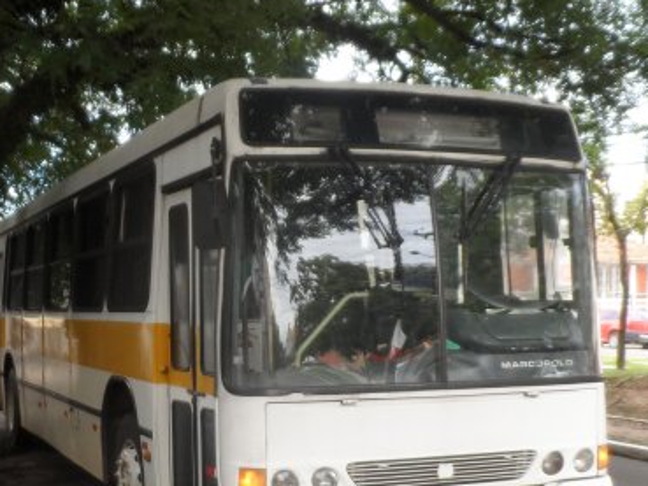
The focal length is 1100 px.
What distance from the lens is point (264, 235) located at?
19.9 ft

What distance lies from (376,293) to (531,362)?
102cm

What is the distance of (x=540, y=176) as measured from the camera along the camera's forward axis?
6647mm

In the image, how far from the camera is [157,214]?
25.1 ft

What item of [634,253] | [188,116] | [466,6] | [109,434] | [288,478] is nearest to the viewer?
[288,478]

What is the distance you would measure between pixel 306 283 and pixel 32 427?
25.1 ft

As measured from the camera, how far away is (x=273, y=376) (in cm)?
595

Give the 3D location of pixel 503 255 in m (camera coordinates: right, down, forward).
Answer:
(1.05, 0.07, 6.40)

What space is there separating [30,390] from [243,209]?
754 centimetres

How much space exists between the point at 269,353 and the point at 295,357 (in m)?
0.14

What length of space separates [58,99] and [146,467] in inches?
268

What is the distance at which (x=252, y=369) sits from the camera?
5.96 metres

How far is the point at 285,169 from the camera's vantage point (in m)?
6.18

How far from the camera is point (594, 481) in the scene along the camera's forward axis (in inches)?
255

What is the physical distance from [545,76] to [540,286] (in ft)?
20.9

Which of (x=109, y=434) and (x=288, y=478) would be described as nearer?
(x=288, y=478)

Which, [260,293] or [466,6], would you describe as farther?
[466,6]

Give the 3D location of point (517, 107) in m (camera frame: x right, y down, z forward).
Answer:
(1.19, -0.83, 6.72)

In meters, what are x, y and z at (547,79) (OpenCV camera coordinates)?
(2.55, -1.87, 12.46)

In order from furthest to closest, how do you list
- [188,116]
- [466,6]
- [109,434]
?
[466,6] > [109,434] > [188,116]

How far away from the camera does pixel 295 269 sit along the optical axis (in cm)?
608

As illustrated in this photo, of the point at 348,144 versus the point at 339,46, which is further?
the point at 339,46

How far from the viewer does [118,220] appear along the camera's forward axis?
28.6ft
